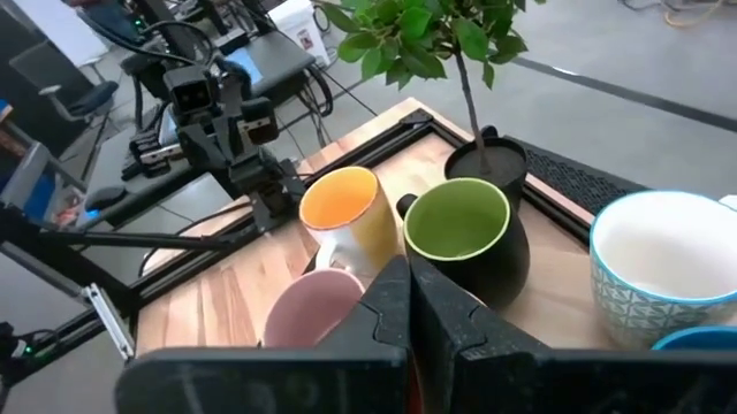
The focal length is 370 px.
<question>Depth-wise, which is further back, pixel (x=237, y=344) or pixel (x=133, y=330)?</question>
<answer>pixel (x=133, y=330)</answer>
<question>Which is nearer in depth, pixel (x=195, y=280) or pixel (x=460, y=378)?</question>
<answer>pixel (x=460, y=378)</answer>
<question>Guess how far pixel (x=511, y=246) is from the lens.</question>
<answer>288 millimetres</answer>
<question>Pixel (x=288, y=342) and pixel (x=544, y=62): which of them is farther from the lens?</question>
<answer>pixel (x=544, y=62)</answer>
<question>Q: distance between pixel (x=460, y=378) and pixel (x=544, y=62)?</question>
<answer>2961 millimetres</answer>
